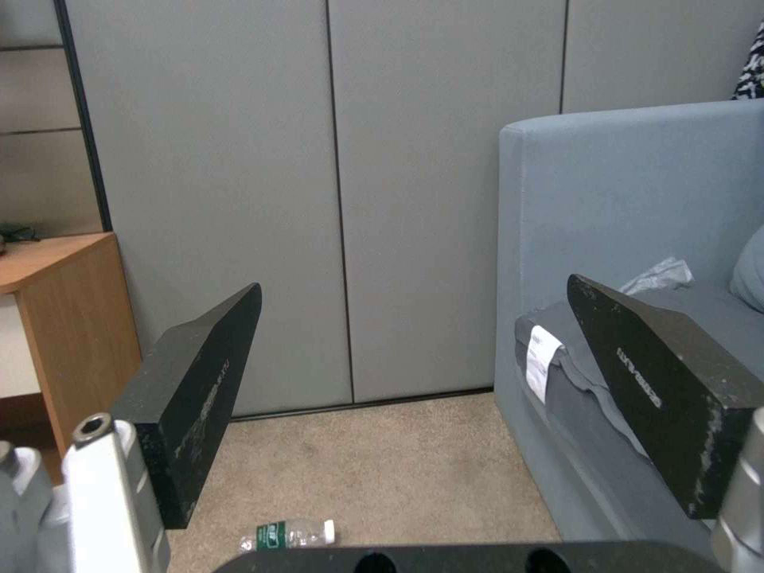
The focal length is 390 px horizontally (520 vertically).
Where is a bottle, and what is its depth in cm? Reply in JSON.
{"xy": [288, 533], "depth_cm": 69.5}
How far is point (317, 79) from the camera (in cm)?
75.8
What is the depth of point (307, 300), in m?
0.897
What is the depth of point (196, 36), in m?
0.710
